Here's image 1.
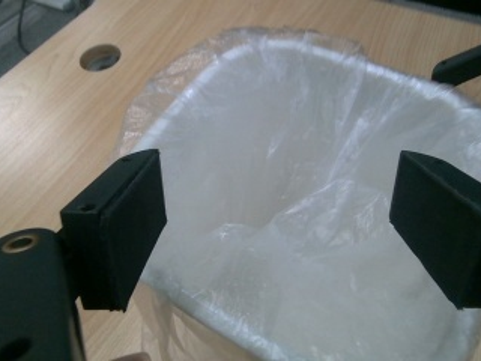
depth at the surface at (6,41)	57.8 inches
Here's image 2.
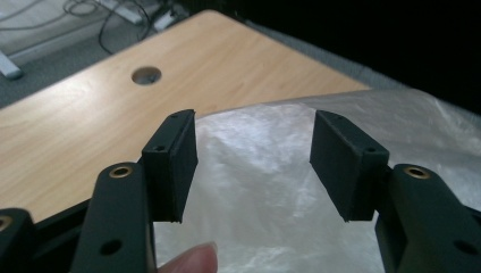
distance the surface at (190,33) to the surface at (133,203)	19.7 inches
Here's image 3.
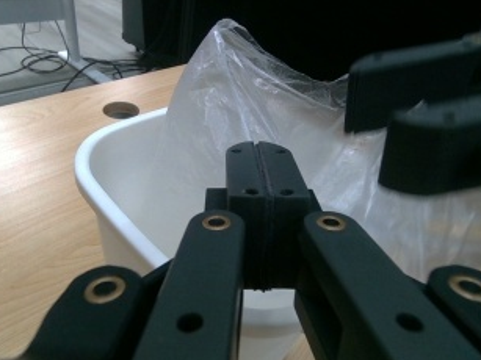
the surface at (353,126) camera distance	5.1 inches
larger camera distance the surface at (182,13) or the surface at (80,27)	the surface at (80,27)
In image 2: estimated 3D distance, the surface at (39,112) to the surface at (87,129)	3.2 inches
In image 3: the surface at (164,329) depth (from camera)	2.0 inches
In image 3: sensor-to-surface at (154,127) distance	7.0 inches
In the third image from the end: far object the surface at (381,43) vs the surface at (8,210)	the surface at (381,43)
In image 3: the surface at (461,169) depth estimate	3.5 inches
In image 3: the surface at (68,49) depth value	72.9 inches
